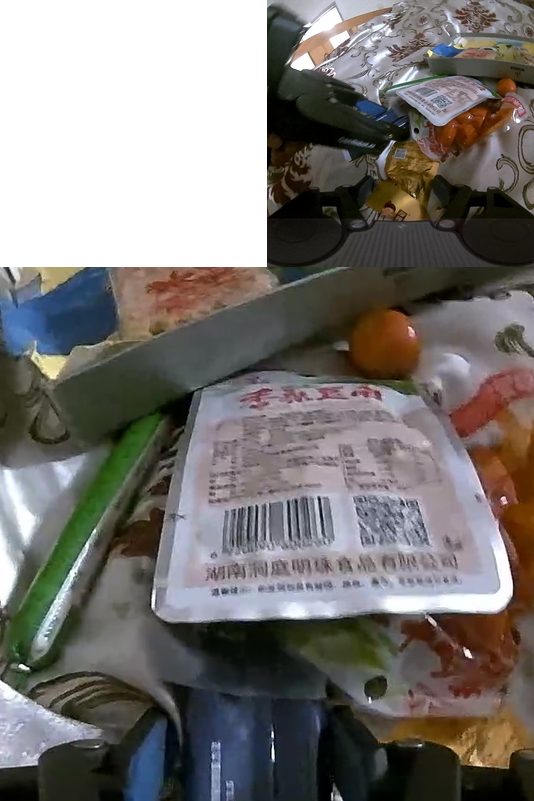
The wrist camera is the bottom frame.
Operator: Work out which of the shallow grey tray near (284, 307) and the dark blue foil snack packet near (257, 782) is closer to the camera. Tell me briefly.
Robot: Should be the dark blue foil snack packet.
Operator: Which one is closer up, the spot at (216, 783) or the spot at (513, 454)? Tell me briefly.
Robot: The spot at (216, 783) is nearer.
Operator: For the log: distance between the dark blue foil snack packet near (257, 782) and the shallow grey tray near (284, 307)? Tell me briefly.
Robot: Close to 0.190 meters.
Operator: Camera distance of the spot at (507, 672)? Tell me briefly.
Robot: 0.162 meters.
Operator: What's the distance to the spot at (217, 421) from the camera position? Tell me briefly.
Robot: The spot at (217, 421) sits about 0.212 meters away.
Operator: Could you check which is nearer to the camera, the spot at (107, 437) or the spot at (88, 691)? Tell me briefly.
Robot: Going with the spot at (88, 691).
